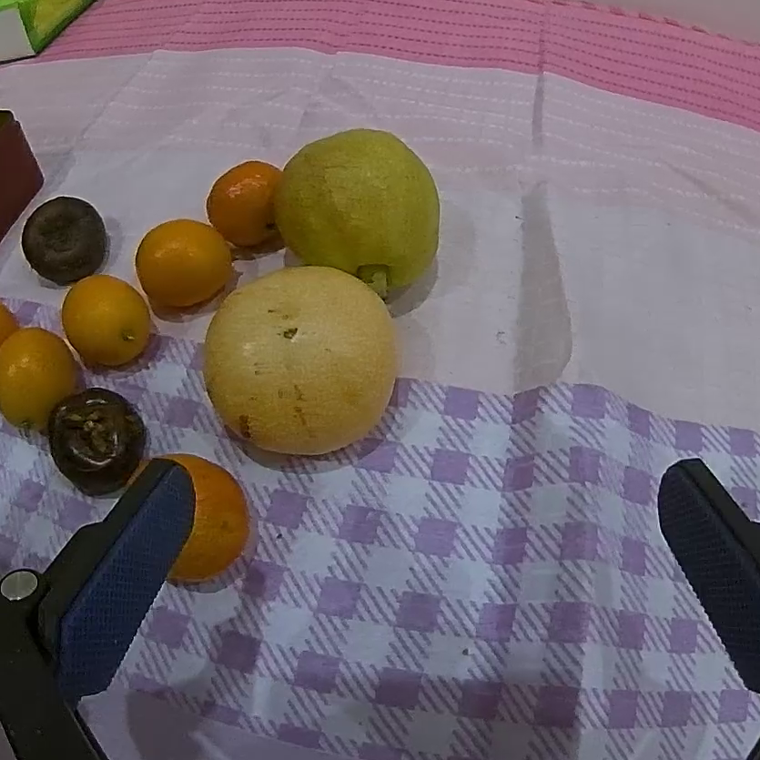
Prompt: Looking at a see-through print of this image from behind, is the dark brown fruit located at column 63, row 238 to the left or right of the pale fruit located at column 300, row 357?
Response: right

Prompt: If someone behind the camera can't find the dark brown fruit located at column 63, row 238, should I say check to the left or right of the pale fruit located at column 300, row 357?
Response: left

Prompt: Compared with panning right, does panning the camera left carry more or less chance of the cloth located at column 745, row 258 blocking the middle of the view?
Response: less

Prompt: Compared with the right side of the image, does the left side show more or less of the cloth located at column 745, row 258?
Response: less

